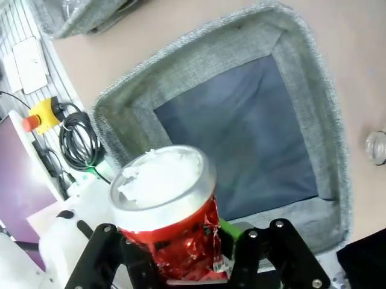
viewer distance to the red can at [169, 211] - 4 in
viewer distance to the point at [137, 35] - 10 in
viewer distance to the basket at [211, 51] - 9 in
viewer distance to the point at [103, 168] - 19 in
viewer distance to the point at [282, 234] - 4 in
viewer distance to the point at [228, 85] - 9 in
